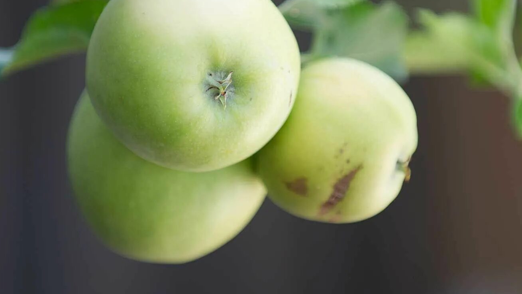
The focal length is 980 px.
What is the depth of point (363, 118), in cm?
32.1
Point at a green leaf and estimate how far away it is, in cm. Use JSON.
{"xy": [38, 39], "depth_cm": 37.4}
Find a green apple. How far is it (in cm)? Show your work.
Pixel: (192, 67)
Opposite edges: (92, 35), (293, 99)
Apparent size = sqrt((293 - 92)^2 + (99 - 35)^2) = 211 px
Actual size: about 6.3 cm
Depth = focal length * actual size / apparent size = 980 * 6.3 / 211 = 29.3 cm
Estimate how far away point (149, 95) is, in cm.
29.0
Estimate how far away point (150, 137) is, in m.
0.296
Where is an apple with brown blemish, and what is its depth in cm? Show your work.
Pixel: (341, 144)
Opposite edges: (299, 215), (383, 73)
Apparent size = sqrt((383 - 299)^2 + (215 - 73)^2) = 165 px
Actual size: about 5.4 cm
Depth = focal length * actual size / apparent size = 980 * 5.4 / 165 = 32.1 cm
